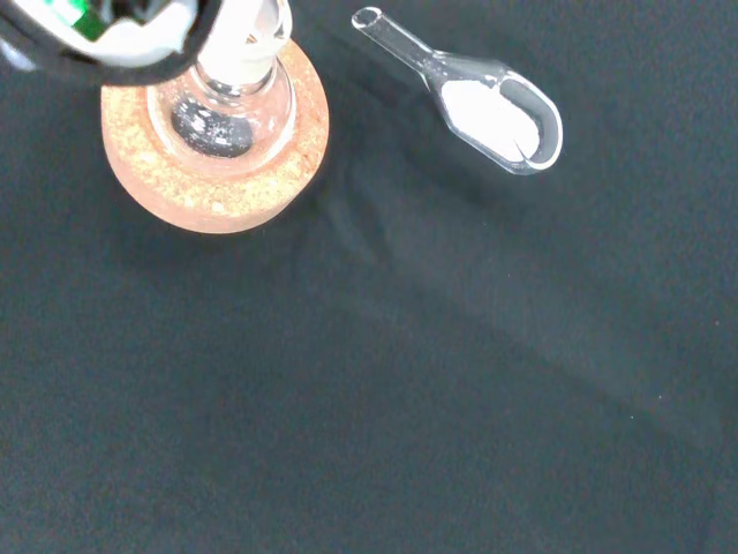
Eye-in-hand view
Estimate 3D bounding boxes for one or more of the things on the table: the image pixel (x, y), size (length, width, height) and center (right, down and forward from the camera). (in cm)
- round cork ring: [186, 199], [7.8, 5.7, 3.0], [-5.3, -4.5, 26.0] cm
- clear glass scoop: [494, 109], [10.5, 3.3, 1.9], [3.9, -8.3, 30.8] cm

